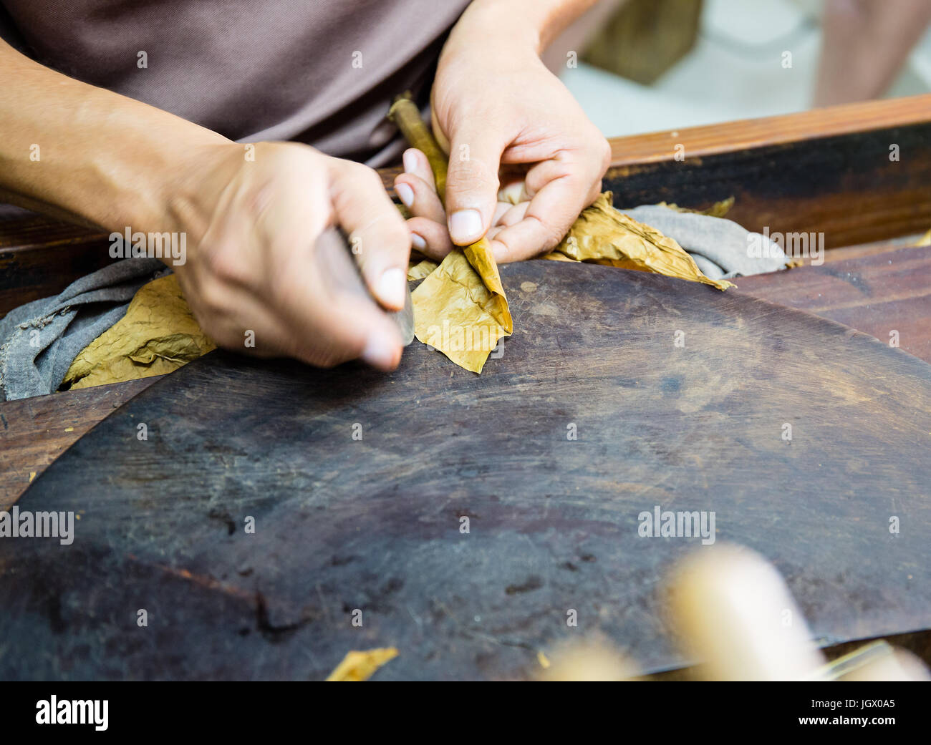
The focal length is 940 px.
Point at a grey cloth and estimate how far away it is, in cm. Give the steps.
Location: (712, 242)
Edge pixels: (621, 210), (781, 268)
Size in the image = √((781 - 621)² + (268 - 210)²) = 170 px
Real size ≈ 11.9 cm
Distance = focal length · real size / size in the image = 940 · 11.9 / 170 = 65.8 cm
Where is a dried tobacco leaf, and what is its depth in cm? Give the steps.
Location: (459, 278)
Edge pixels: (409, 98), (480, 371)
Size in the image = √((480 - 409)² + (371 - 98)²) = 282 px
Real size ≈ 16.7 cm
Distance = focal length · real size / size in the image = 940 · 16.7 / 282 = 55.7 cm
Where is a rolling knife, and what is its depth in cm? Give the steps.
Location: (354, 280)
Edge pixels: (317, 238), (413, 333)
Size in the image = √((413 - 317)² + (333 - 238)²) = 135 px
Real size ≈ 6.6 cm
Distance = focal length · real size / size in the image = 940 · 6.6 / 135 = 46.0 cm
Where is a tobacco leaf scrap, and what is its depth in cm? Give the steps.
Location: (627, 245)
Edge pixels: (571, 227), (732, 283)
Size in the image = √((732 - 571)² + (283 - 227)²) = 170 px
Real size ≈ 11.2 cm
Distance = focal length · real size / size in the image = 940 · 11.2 / 170 = 61.9 cm
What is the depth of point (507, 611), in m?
0.427
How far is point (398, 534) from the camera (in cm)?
45.0
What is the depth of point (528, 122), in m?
0.622
